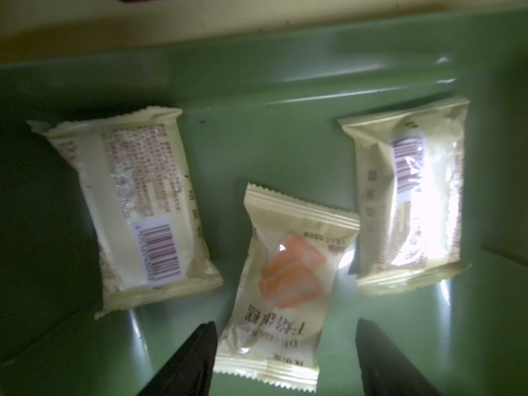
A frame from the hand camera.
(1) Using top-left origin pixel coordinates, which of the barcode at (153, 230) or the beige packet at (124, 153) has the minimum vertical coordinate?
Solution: The beige packet.
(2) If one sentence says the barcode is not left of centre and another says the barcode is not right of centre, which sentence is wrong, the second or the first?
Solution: The first.
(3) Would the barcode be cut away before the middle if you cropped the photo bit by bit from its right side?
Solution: No.
